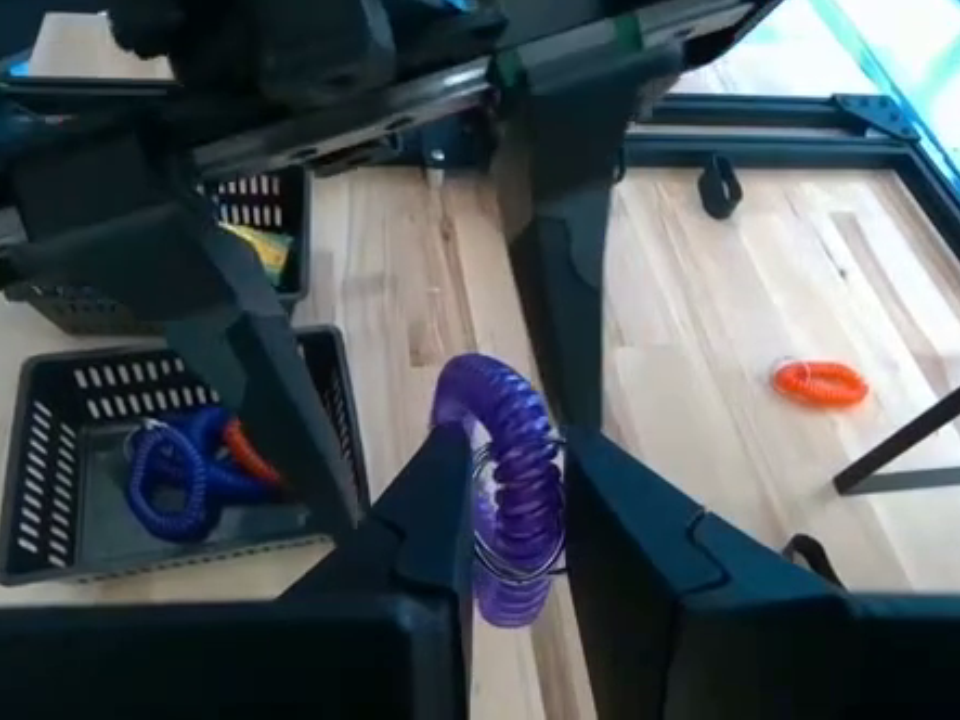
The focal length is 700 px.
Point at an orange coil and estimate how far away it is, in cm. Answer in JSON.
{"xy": [822, 384], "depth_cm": 46.0}
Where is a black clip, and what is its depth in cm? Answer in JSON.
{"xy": [720, 189], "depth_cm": 55.2}
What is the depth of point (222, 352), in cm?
13.1
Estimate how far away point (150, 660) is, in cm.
3.5
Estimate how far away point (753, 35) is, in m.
0.70
